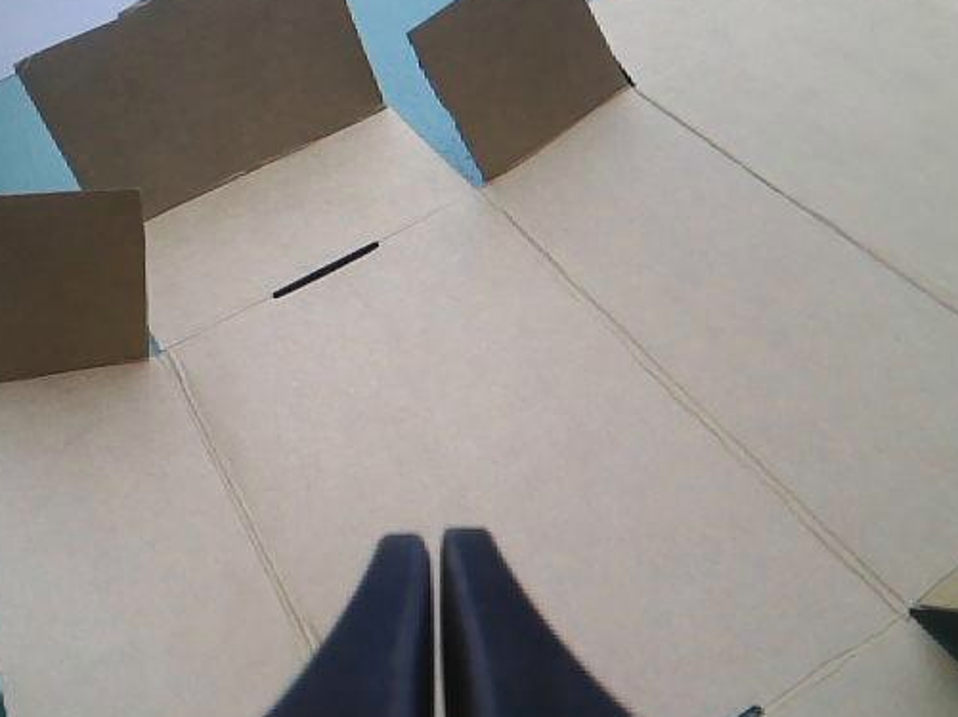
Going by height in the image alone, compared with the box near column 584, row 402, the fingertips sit lower.
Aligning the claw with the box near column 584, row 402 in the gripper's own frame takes 0.069 m right and 0.090 m down.
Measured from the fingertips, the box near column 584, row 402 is 0.290 m away.
